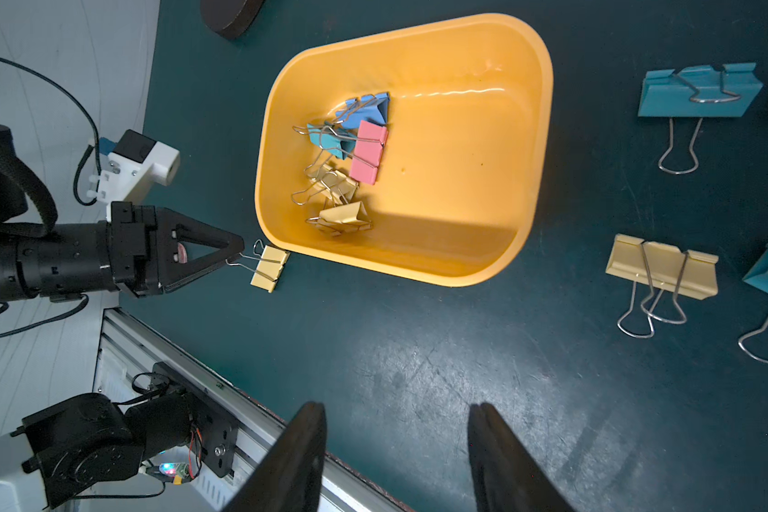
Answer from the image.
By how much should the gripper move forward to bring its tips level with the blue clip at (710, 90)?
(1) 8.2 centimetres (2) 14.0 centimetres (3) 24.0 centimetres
(2)
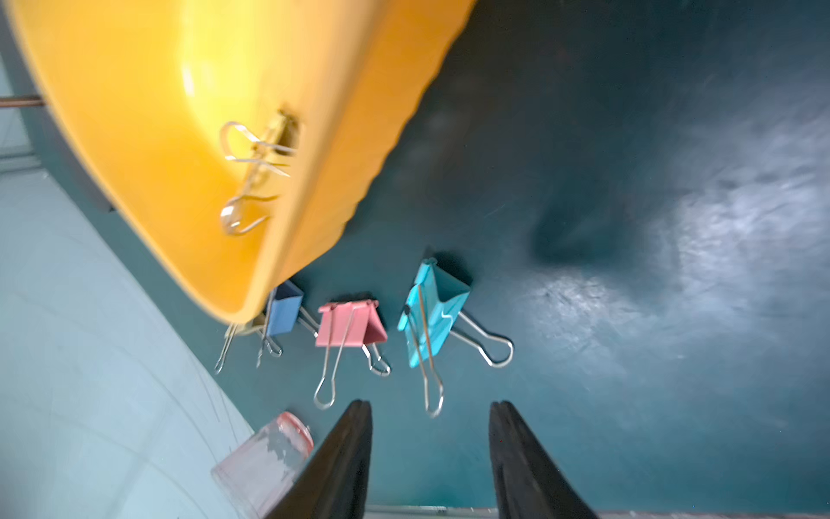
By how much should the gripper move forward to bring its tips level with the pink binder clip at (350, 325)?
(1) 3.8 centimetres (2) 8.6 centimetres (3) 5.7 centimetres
(2)
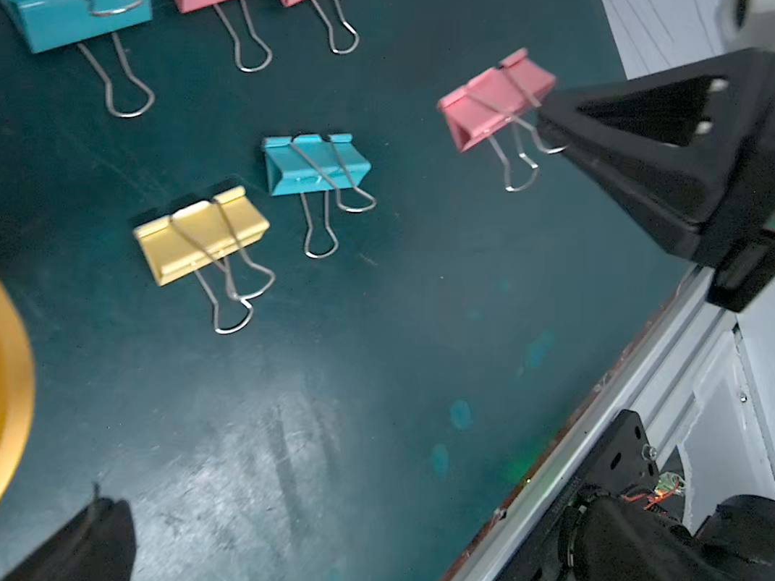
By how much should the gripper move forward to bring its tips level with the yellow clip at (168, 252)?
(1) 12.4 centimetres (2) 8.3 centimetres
(1)
